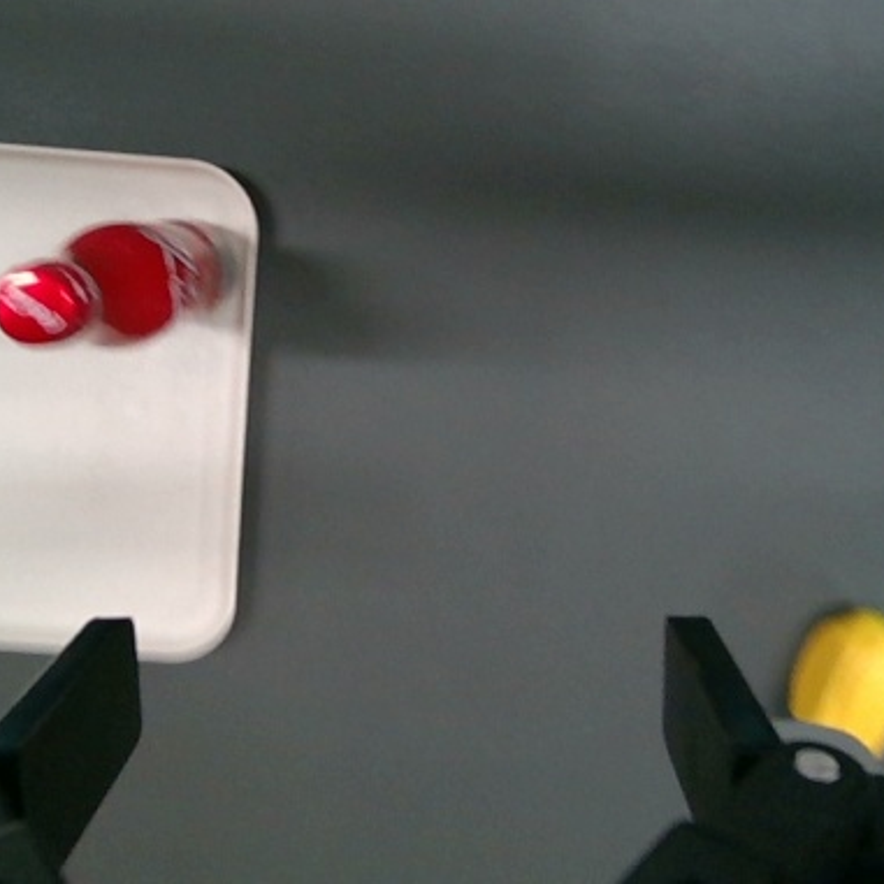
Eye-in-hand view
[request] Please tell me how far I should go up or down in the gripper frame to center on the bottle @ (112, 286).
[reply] Move the gripper 4.6 centimetres up.
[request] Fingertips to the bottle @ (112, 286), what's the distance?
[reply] 22.2 centimetres in a straight line.
